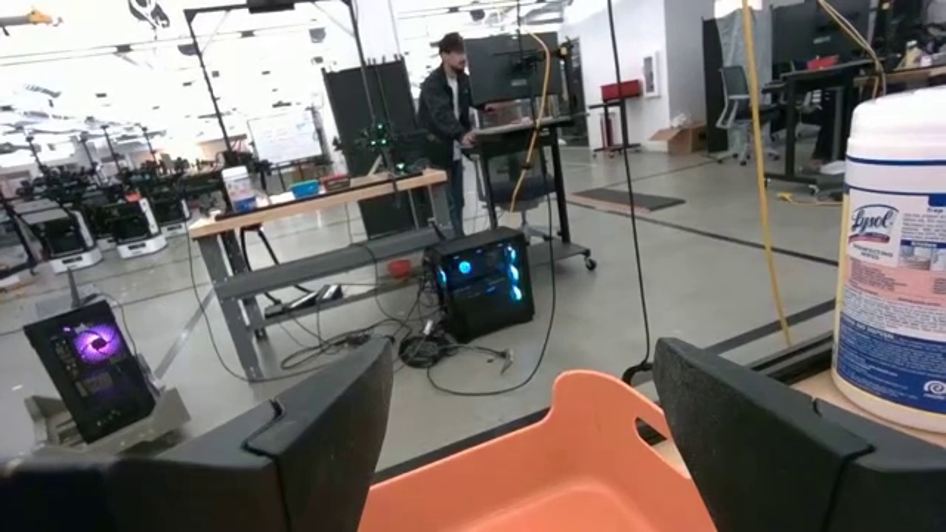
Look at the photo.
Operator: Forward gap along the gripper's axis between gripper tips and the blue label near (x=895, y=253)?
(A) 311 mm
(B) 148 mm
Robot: B
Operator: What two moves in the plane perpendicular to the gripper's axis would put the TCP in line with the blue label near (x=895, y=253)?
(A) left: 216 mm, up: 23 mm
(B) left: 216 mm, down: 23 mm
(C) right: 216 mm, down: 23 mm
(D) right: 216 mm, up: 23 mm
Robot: C
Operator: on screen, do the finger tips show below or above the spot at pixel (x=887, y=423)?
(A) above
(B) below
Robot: A
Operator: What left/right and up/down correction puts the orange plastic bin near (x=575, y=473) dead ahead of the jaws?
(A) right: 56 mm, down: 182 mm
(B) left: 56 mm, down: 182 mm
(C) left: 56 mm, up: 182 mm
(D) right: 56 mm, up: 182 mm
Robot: A
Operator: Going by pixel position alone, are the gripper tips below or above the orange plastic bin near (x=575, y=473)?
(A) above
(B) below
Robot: A
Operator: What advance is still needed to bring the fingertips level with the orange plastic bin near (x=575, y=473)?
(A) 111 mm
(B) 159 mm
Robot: B
